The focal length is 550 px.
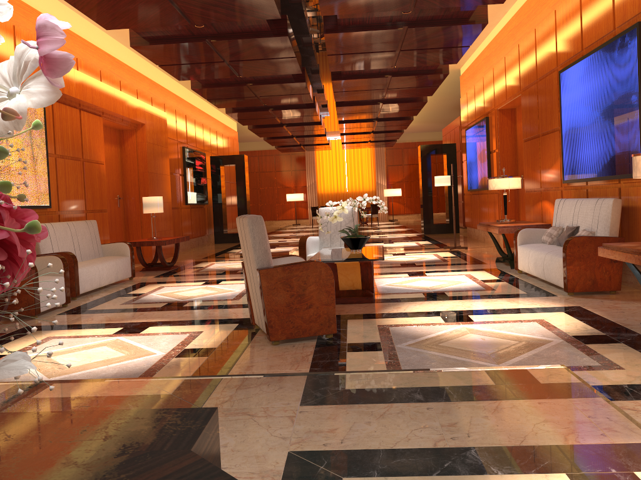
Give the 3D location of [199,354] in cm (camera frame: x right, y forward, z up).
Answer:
(-86, 392, -97)

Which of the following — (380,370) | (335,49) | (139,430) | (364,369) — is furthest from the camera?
(335,49)

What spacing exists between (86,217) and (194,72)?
9.53 feet

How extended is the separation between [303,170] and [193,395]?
86.9 feet

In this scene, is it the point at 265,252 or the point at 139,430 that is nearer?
the point at 139,430

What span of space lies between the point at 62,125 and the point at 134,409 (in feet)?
26.7

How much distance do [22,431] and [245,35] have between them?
728 centimetres

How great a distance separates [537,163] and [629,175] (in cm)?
287

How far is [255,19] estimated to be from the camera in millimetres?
6701

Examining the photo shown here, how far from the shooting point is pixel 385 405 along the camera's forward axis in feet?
2.54

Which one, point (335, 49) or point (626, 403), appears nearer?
point (626, 403)

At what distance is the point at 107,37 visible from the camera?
9.77 metres

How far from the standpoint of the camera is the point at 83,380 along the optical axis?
96cm

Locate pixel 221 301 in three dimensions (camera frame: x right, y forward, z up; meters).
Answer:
(-1.09, 6.08, -0.92)

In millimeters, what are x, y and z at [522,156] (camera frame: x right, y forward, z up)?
(3713, 10201, 1129)

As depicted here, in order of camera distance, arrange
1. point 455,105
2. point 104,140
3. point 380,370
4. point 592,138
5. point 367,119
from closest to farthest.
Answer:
point 380,370, point 592,138, point 104,140, point 367,119, point 455,105

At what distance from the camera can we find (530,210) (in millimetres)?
8723

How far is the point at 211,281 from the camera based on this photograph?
7.77 m

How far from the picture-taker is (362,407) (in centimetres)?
77

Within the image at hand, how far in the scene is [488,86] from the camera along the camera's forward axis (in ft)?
35.9

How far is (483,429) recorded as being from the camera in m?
0.68

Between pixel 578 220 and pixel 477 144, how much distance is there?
19.4ft

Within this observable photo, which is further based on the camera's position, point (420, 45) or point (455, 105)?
point (455, 105)
